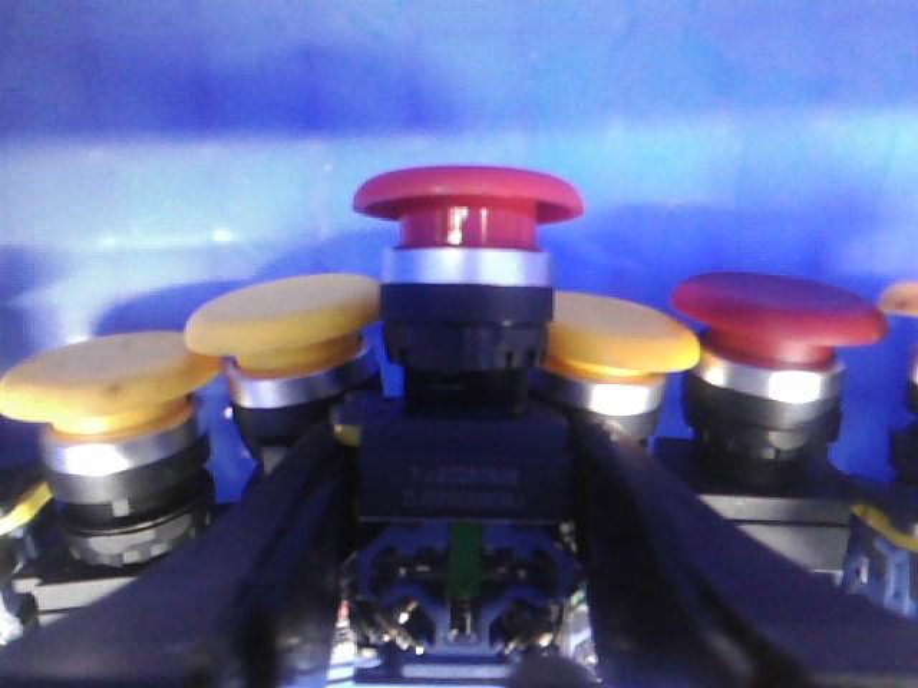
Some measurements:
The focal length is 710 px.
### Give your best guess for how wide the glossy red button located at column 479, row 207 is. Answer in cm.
1.1cm.

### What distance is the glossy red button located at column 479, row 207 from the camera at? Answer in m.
0.104m.

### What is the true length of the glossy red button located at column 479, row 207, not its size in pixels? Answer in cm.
3.5cm.

